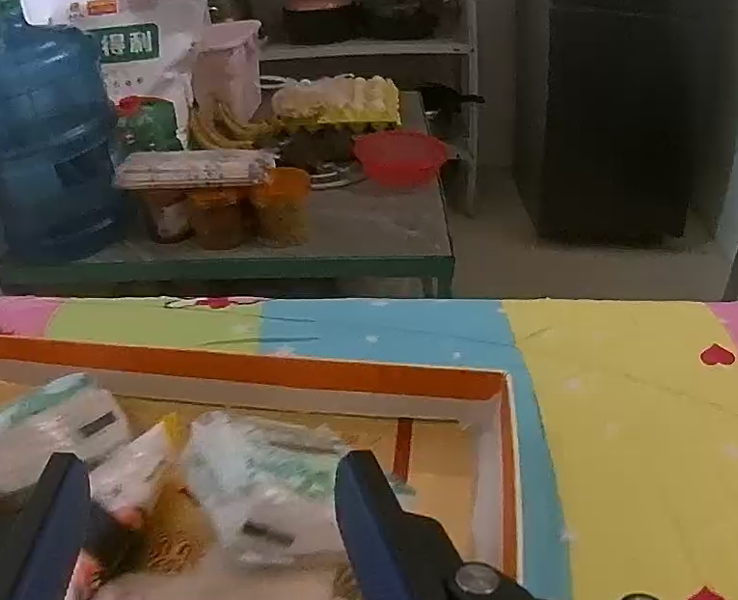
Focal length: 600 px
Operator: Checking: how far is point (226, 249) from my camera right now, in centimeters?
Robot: 91.1
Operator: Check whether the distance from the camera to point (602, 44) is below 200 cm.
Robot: yep
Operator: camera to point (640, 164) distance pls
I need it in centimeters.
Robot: 170.4
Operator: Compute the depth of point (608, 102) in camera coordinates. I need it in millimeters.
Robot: 1594
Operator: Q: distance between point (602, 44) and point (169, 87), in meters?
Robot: 1.192
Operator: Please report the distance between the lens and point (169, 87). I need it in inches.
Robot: 45.3
